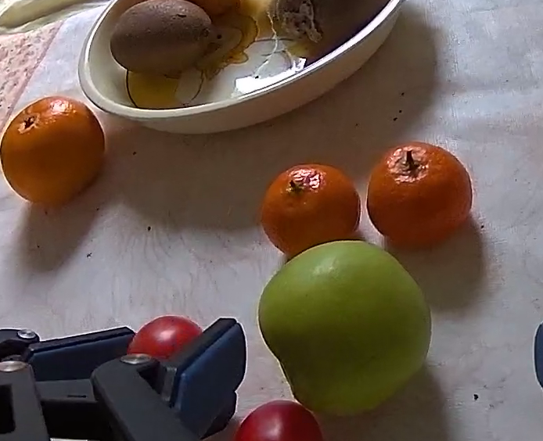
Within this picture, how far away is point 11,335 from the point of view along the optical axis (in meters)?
0.172

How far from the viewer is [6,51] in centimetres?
45.8

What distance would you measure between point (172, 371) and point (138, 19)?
254mm

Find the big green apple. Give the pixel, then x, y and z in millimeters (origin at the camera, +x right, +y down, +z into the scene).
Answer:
[343, 345], at (19, 35, 160)

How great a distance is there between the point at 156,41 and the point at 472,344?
0.736 feet

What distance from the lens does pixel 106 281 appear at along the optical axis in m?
0.262

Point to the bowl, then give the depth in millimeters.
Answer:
[362,54], 264 millimeters

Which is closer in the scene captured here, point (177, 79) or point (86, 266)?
point (86, 266)

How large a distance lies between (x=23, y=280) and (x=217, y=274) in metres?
0.114

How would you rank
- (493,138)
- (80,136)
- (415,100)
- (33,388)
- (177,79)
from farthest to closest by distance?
(177,79) → (80,136) → (415,100) → (493,138) → (33,388)

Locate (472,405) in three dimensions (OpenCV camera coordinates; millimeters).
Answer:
(63, 61, 175)

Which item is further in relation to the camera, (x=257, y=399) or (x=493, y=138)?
(x=493, y=138)

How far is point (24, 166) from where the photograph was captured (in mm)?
282

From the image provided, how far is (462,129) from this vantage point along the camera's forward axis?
0.800 feet

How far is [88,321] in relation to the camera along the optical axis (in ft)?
0.826

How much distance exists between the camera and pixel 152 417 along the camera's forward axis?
0.079 meters

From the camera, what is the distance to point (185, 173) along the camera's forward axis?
11.29 inches

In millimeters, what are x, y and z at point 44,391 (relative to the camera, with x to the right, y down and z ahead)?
(-38, 28, 87)
